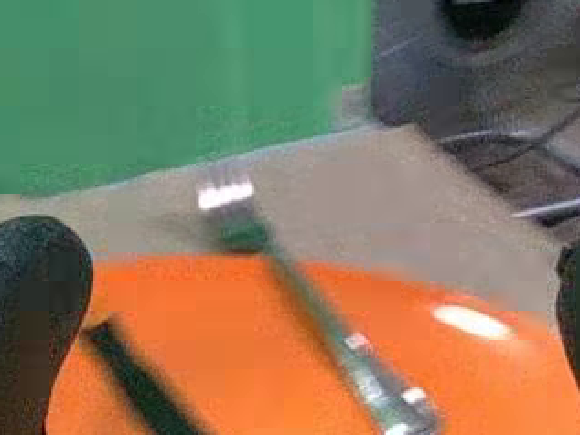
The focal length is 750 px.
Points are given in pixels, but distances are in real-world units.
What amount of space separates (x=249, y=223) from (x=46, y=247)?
0.282 meters

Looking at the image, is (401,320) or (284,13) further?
(284,13)

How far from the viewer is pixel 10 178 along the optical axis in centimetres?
38.6

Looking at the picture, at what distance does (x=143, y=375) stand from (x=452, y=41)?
0.681 meters

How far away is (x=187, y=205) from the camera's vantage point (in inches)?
15.29

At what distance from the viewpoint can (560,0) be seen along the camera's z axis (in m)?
0.888

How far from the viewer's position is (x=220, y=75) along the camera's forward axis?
39.9 cm

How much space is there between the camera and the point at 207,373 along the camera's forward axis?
0.878ft

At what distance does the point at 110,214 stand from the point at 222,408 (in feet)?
0.518

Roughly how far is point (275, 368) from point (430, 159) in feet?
0.609

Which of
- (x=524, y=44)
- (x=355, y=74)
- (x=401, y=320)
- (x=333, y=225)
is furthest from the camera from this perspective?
(x=524, y=44)

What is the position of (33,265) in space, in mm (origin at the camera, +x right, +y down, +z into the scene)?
(-30, 6, 84)

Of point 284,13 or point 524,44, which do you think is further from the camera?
point 524,44

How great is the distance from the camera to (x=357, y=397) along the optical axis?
258mm

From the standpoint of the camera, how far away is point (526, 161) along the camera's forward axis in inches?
37.14

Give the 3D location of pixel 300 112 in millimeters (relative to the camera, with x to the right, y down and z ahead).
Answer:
(6, -61, 429)

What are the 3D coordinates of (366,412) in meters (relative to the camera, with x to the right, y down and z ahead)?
(0.026, 0.066, 0.254)

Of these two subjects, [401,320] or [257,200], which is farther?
[257,200]

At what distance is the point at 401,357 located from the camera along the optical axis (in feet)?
0.897

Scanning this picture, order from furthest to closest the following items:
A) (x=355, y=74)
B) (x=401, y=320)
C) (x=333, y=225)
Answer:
(x=355, y=74)
(x=333, y=225)
(x=401, y=320)

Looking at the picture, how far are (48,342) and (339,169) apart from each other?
0.328 m

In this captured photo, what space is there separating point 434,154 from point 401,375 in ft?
0.603

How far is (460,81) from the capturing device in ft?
2.894
